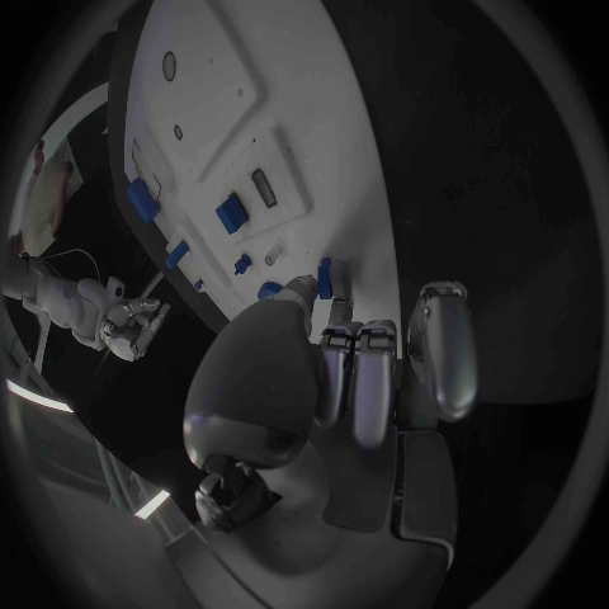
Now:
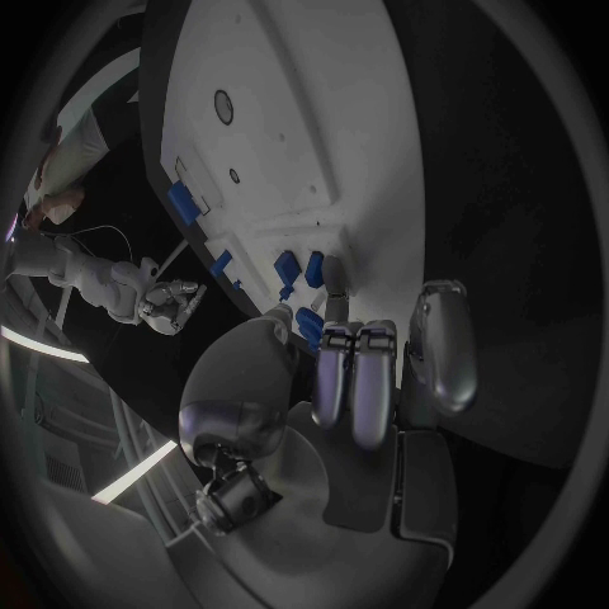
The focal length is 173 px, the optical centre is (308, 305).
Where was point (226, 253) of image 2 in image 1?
[182, 243]
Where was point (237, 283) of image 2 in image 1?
[199, 284]
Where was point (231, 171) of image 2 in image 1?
[175, 129]
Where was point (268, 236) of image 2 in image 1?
[212, 189]
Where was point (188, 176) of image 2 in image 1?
[142, 157]
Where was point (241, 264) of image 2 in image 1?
[197, 252]
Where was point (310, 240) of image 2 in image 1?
[247, 160]
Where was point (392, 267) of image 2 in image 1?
[341, 150]
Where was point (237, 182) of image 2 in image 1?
[181, 137]
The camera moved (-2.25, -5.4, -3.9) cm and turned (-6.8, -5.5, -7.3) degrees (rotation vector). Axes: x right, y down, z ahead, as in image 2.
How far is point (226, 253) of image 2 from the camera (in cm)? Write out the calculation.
Match in image 1: (182, 243)
Lens distortion: too large to triangulate
Estimated depth ≈ 25.1 cm
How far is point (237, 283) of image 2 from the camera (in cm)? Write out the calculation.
Match in image 1: (199, 284)
Lens distortion: too large to triangulate
Estimated depth ≈ 32.1 cm
